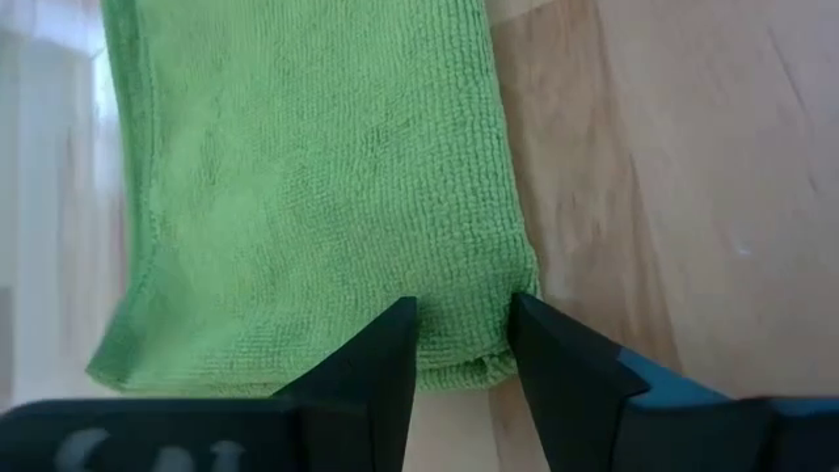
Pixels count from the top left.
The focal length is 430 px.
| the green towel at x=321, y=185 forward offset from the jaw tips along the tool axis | 2.8cm |
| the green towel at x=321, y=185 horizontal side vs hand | left |
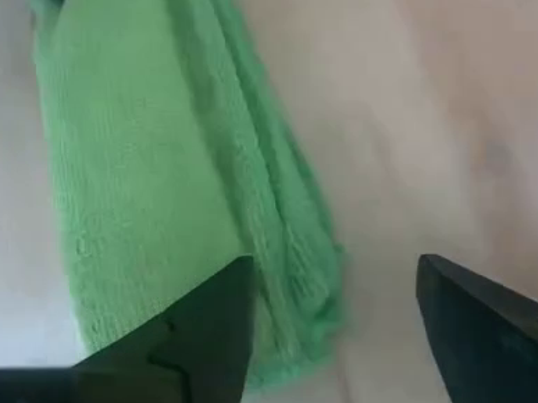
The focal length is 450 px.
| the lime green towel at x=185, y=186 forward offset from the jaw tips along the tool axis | 2.7cm |
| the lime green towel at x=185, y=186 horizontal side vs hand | left |
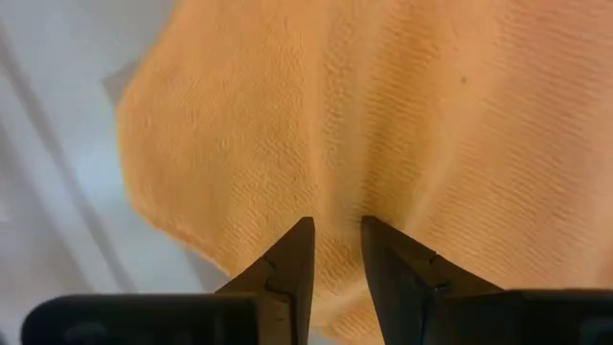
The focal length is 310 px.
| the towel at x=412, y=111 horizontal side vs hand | right |
